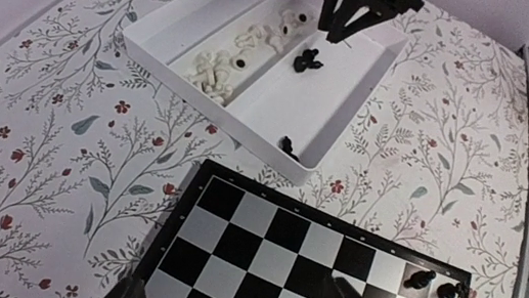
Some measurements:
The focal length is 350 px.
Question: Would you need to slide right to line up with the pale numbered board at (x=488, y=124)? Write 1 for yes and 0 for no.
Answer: Pale numbered board not found.

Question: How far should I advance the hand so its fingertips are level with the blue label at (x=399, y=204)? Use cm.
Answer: No blue label in this image.

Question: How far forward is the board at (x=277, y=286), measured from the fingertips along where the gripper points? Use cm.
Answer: About 10.8cm.

